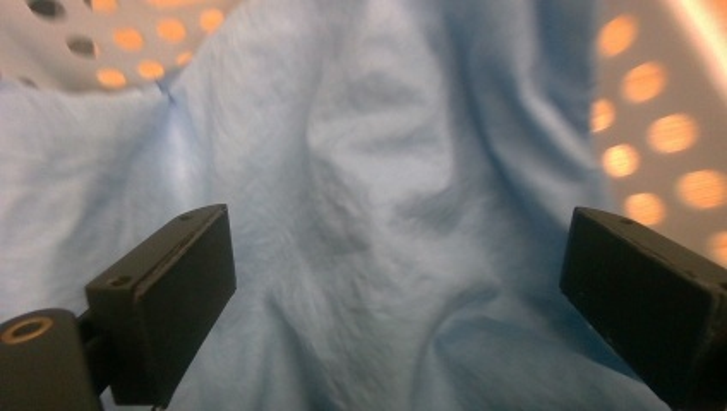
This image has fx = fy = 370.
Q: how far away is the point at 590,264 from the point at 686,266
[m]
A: 0.019
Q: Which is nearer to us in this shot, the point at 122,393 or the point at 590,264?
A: point at 122,393
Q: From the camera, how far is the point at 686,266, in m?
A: 0.065
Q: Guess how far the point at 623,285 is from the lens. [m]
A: 0.075
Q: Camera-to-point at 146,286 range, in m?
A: 0.062
